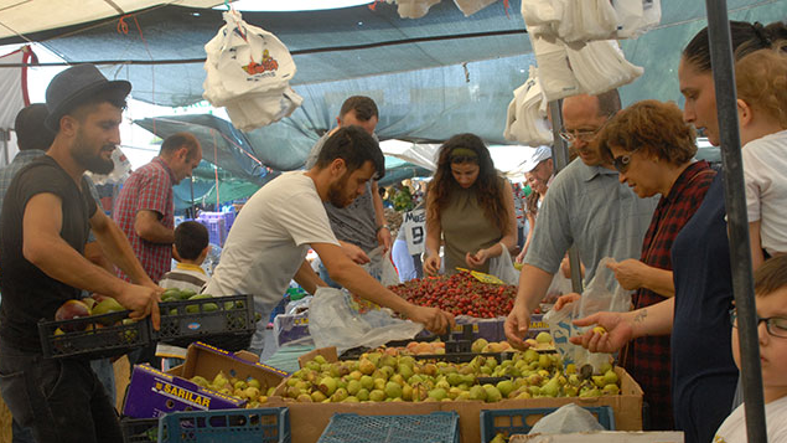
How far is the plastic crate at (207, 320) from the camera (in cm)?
311.1
